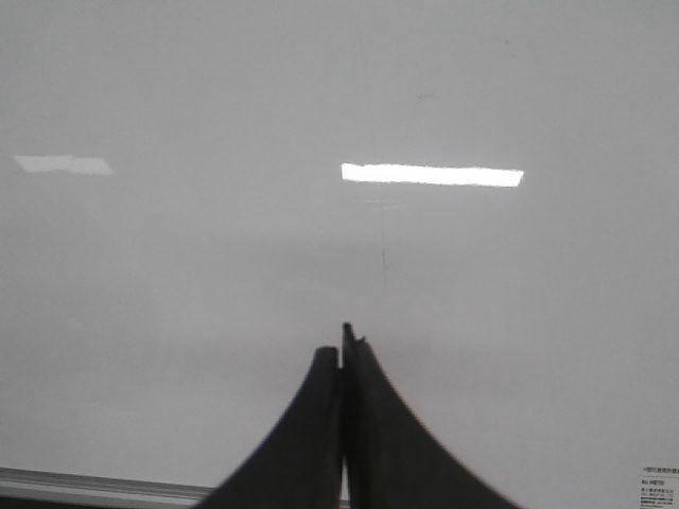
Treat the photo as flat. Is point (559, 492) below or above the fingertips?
Below

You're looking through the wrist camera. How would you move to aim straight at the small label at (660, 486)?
18.7 cm right / 17.2 cm down

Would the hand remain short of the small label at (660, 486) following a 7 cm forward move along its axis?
Yes

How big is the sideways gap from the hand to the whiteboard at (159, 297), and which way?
11.4 cm left

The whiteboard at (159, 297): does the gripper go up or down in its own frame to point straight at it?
Down

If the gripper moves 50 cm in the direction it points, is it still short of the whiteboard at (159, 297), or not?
No

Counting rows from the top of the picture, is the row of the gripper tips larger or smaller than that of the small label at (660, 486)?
Smaller

